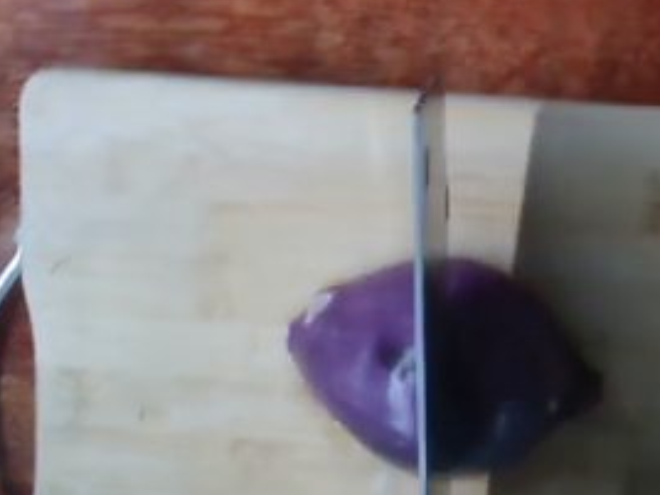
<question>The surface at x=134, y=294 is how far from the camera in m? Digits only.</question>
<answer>0.373</answer>
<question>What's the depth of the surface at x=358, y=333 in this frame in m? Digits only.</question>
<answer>0.343</answer>
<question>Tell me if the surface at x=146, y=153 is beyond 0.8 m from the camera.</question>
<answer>no</answer>
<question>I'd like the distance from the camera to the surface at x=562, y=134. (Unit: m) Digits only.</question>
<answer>0.343</answer>
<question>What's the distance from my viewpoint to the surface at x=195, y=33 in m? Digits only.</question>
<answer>0.370</answer>
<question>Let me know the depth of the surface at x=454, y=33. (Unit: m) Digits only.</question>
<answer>0.358</answer>
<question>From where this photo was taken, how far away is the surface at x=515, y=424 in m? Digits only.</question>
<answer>0.329</answer>
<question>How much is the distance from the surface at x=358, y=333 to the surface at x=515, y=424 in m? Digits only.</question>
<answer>0.056</answer>
